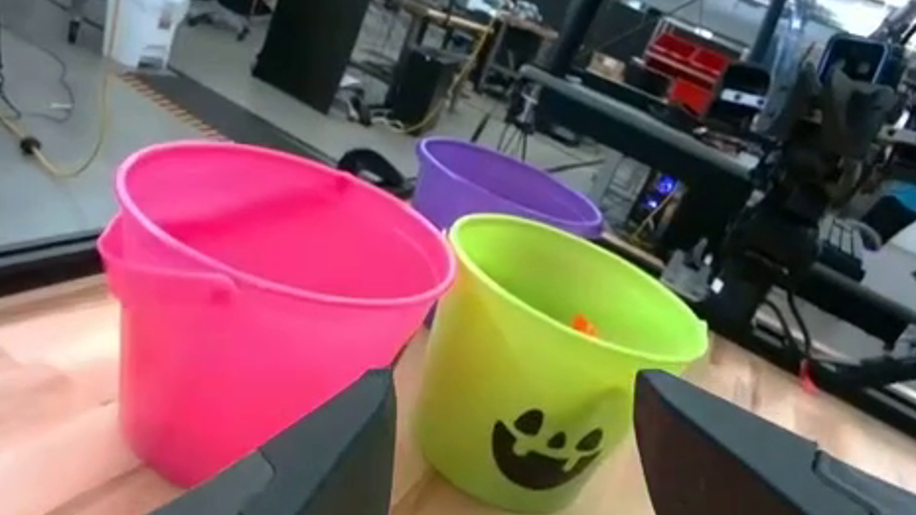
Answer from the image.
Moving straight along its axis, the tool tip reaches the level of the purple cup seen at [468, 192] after 32 centimetres.
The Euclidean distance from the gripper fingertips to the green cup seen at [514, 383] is 19 centimetres.
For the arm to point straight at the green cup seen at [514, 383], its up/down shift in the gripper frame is 9 centimetres down.
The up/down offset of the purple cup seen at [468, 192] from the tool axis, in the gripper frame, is 3 centimetres down.
